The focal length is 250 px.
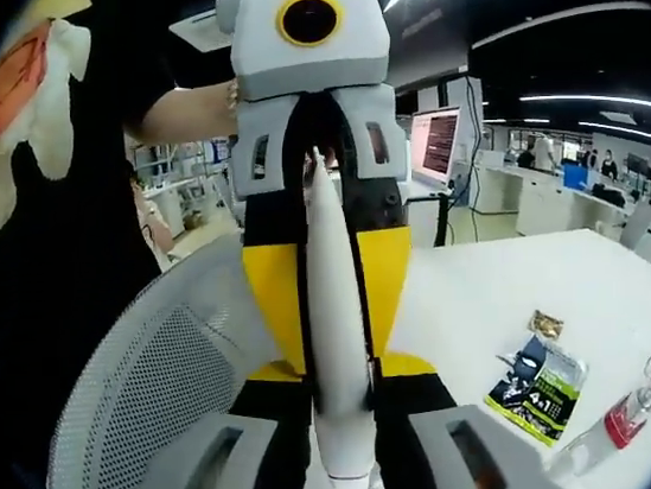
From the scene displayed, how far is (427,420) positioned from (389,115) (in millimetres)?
129

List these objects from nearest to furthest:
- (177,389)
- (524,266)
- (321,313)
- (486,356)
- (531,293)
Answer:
(321,313) → (177,389) → (486,356) → (531,293) → (524,266)

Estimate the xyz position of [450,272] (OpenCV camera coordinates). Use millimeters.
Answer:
(265, 60, 488)

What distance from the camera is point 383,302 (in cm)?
8.7

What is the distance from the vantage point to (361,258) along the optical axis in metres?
0.092

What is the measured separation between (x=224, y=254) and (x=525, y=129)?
5978 mm

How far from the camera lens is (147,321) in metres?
0.180

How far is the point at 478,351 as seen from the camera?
0.276m

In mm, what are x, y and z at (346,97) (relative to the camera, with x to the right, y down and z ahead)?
(10, -77, 116)

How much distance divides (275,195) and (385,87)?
3.42 inches

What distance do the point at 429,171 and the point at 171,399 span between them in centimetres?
79.4

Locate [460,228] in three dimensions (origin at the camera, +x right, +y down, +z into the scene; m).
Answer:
(1.629, -0.195, 2.720)

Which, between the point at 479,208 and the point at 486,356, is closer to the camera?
the point at 486,356

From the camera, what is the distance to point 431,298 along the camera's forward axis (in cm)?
41.1

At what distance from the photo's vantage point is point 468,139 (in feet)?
11.077

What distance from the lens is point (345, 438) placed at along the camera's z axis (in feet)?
0.241

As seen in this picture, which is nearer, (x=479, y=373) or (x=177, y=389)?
(x=177, y=389)

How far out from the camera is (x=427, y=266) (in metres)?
0.525

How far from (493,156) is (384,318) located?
12.702 feet

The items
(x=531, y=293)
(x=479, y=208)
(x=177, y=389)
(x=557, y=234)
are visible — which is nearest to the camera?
(x=177, y=389)

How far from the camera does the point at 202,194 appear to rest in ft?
15.189

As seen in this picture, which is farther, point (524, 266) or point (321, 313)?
point (524, 266)

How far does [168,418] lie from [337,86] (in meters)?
0.276
